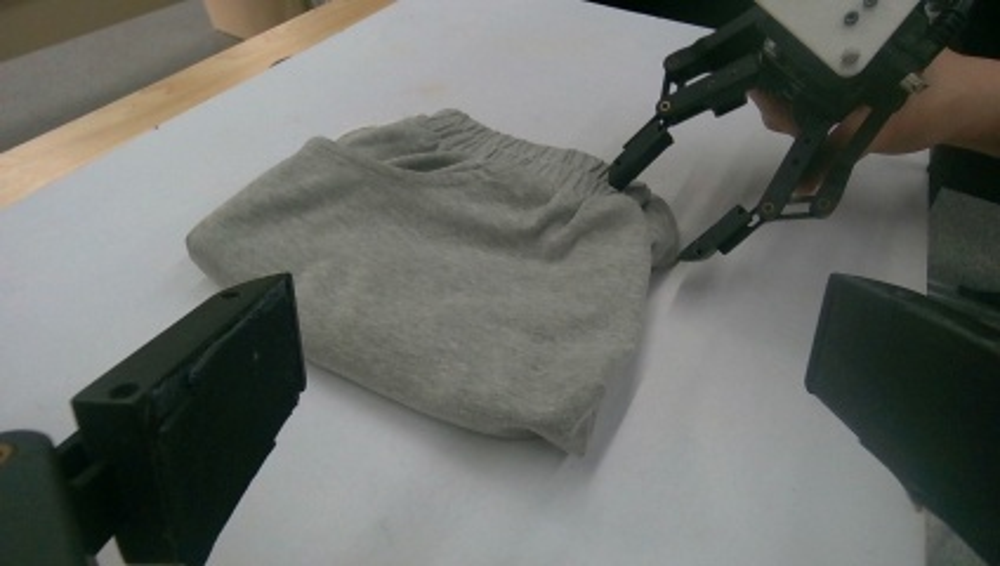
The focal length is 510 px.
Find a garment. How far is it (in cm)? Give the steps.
Position in the image: (449, 284)
Opposite edges: (256, 180), (640, 339)
Size in the image = sqrt((640 - 256)^2 + (339 - 180)^2) = 416 px
Physical size: about 20.4 cm
Distance = focal length * physical size / size in the image = 510 * 20.4 / 416 = 25.0 cm
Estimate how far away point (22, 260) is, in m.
0.285
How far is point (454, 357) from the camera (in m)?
0.212
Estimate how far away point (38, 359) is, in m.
0.243
